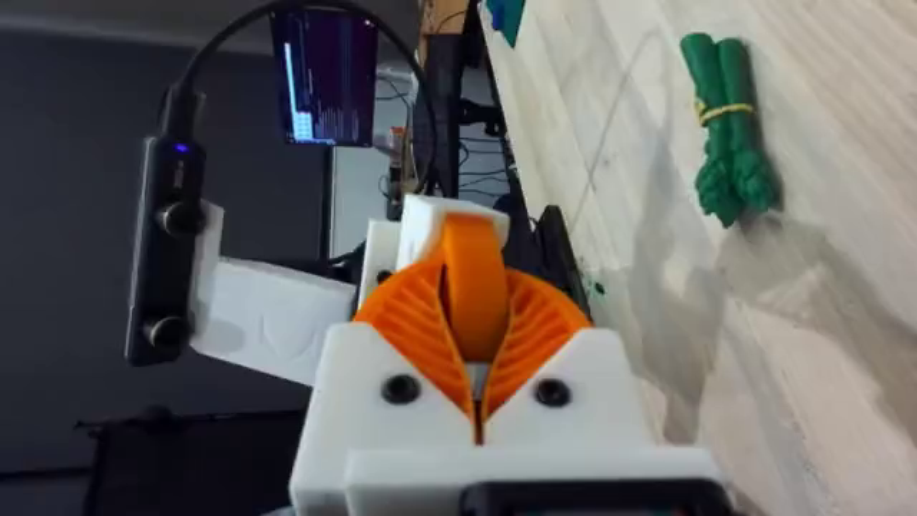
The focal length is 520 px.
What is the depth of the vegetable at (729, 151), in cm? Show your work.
Physical size ≈ 9.9 cm
Endpoints: (701, 34), (745, 218)
Apparent size = √((745 − 701)² + (218 − 34)²) = 189 px
Depth = focal length × physical size ÷ apparent size = 520 × 9.9 ÷ 189 = 27.2 cm
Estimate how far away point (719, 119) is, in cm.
26.5
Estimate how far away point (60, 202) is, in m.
1.625
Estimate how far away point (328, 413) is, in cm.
12.8
